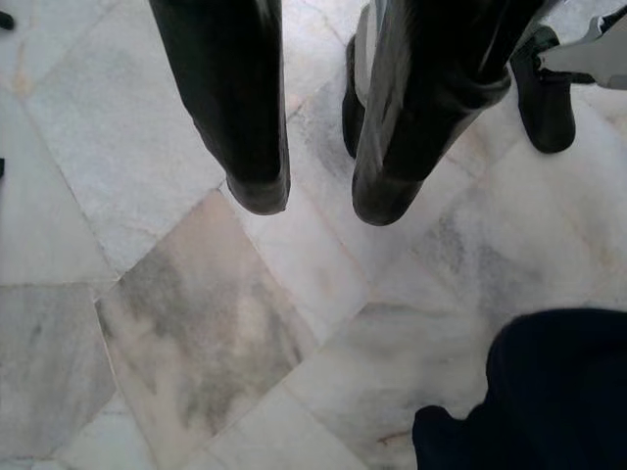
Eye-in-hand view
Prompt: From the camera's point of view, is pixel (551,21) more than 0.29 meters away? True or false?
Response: true

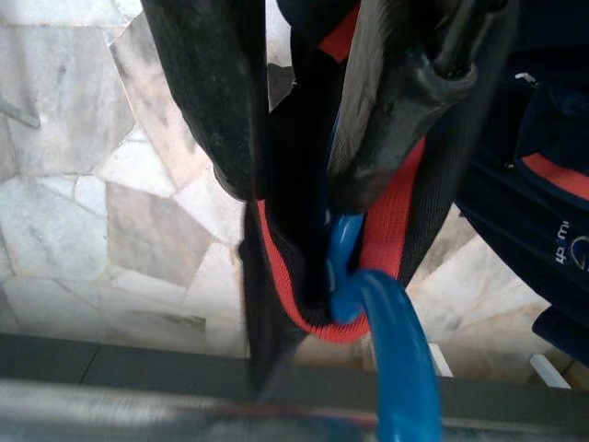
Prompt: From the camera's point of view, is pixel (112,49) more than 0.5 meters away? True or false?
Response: true

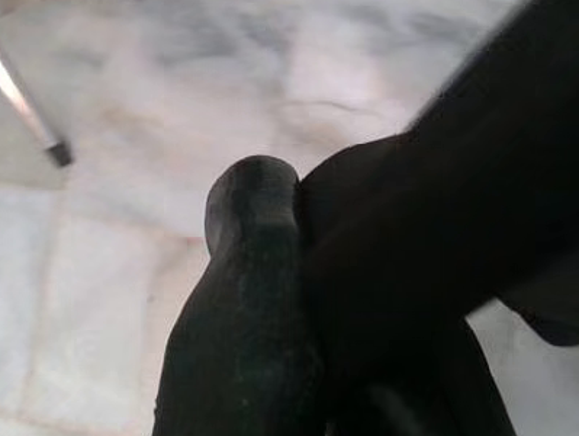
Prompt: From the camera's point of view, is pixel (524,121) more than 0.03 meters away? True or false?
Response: true

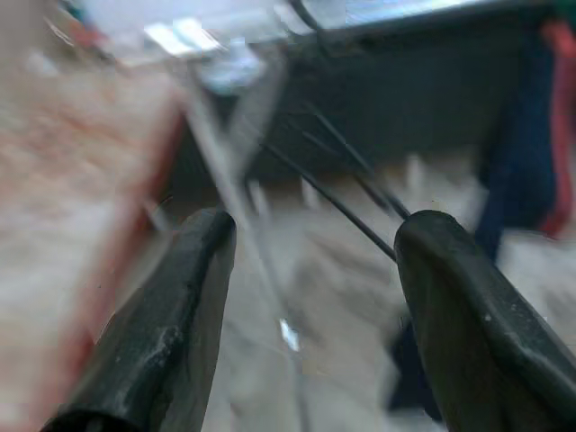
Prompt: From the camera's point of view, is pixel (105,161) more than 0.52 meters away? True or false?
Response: false

